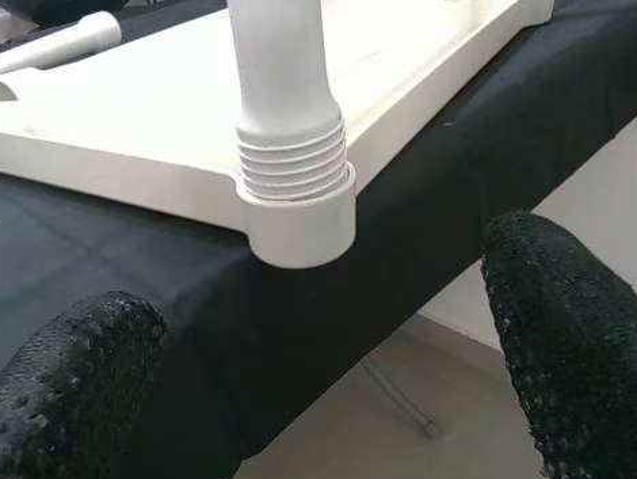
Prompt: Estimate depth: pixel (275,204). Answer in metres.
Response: 0.238 metres

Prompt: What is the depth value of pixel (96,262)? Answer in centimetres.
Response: 28.5 centimetres

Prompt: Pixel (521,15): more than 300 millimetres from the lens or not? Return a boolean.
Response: true

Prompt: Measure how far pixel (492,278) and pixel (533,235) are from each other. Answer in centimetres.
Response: 1.1 centimetres

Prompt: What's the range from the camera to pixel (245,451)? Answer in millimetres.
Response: 275 millimetres

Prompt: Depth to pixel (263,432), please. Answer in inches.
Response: 11.1 inches

